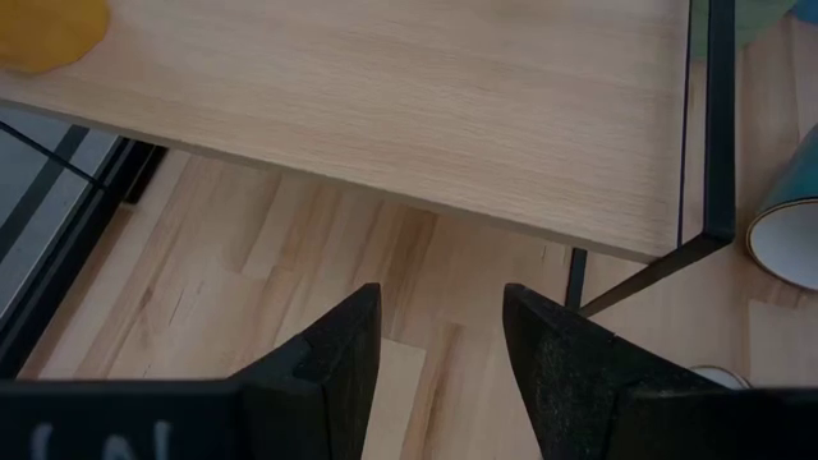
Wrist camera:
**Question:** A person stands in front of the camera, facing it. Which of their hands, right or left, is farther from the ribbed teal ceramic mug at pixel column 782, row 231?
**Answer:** right

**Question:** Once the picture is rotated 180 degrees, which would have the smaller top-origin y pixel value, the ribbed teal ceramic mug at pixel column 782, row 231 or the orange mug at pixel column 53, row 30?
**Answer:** the ribbed teal ceramic mug

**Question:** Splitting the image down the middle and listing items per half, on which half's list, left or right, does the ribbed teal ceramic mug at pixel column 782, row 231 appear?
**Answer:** right

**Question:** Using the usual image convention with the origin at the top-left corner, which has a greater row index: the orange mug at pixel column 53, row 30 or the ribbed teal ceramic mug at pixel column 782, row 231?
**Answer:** the ribbed teal ceramic mug

